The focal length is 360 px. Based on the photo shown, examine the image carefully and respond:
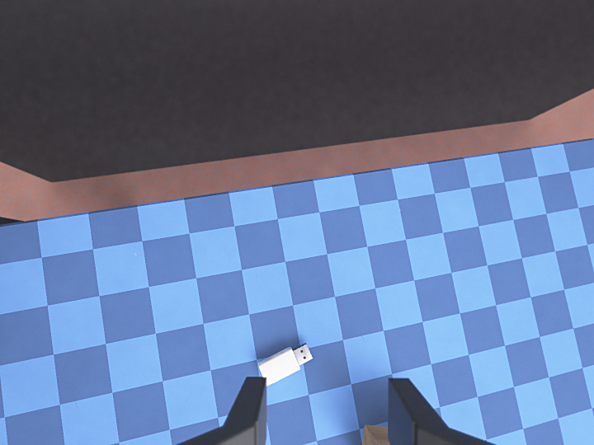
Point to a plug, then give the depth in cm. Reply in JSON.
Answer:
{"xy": [284, 363], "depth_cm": 27.1}

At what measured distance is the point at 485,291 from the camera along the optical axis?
1.017 feet

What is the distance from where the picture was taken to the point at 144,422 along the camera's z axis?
0.848 feet

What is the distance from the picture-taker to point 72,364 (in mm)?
255

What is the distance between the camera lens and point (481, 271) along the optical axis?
0.311 m

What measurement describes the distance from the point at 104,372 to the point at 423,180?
0.294 m

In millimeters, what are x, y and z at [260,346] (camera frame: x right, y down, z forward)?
(-28, 96, 276)

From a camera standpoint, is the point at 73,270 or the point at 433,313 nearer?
the point at 73,270

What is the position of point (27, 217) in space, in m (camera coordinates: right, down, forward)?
(-0.827, -0.014, 1.095)

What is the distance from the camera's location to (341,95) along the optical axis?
84.5 centimetres

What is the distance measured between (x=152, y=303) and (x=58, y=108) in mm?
598

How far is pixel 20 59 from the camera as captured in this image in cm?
51.7

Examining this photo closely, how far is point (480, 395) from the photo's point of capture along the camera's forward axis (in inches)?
11.79

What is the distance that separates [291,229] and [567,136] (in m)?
1.608

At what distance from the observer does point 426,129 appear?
4.204 ft

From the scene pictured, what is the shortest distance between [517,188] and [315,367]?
241 millimetres

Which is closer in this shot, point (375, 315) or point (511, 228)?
point (375, 315)
